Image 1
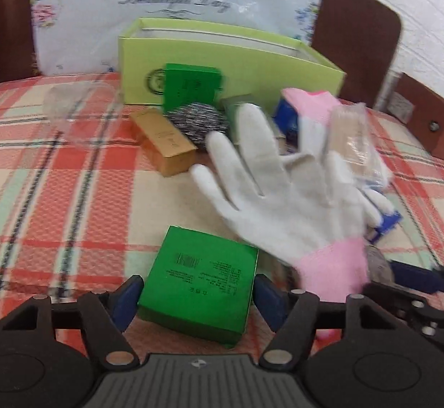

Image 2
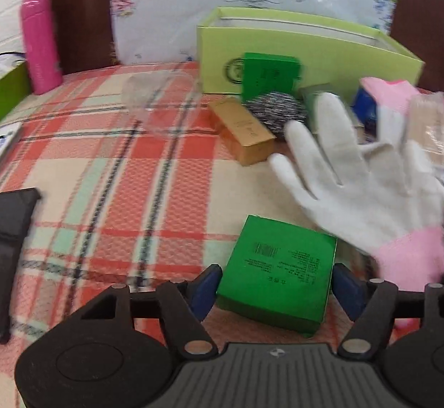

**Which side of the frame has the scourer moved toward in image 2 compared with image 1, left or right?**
Right

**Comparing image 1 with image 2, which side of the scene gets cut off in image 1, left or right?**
Left

